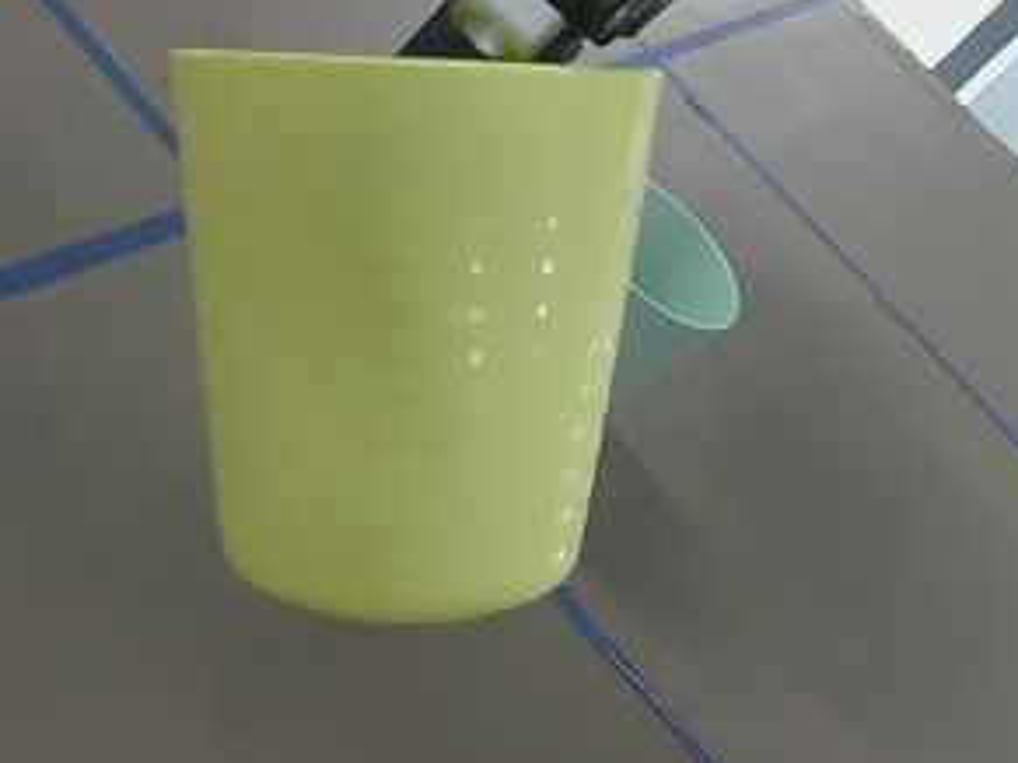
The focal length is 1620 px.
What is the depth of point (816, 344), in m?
0.81
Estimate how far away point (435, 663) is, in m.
0.50
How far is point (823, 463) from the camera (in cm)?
73.2
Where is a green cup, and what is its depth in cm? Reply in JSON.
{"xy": [407, 225], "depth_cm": 23.3}
